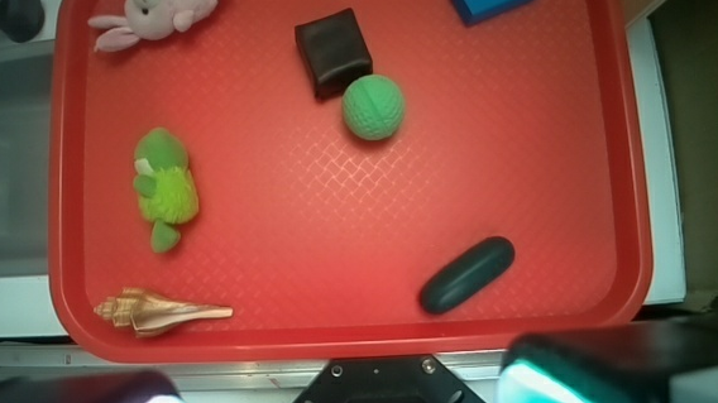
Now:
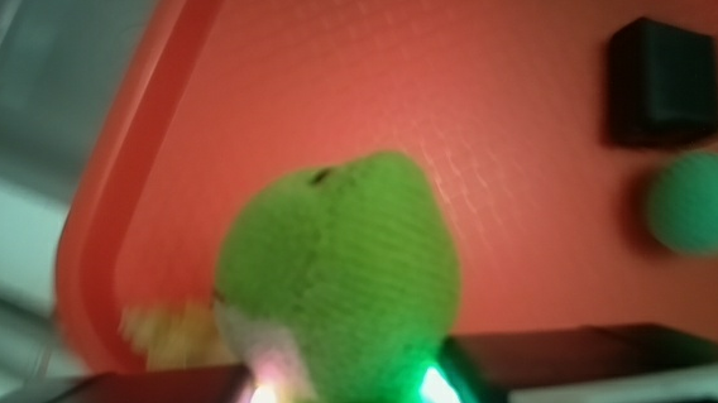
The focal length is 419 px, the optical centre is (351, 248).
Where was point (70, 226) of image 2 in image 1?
[51, 279]
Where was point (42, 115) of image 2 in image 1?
[14, 230]
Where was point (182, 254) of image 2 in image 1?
[117, 270]
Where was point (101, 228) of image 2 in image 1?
[68, 273]
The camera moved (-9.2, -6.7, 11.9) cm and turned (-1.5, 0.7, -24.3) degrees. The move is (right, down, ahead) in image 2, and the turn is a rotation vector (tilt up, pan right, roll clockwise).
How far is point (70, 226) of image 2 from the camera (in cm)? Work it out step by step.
Match in image 1: (51, 279)
Lens distortion: too large to triangulate
Depth by eye ≈ 16.2 cm
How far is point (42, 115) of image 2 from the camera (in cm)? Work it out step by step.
Match in image 1: (14, 230)
Lens distortion: too large to triangulate
Depth by eye ≈ 17.3 cm
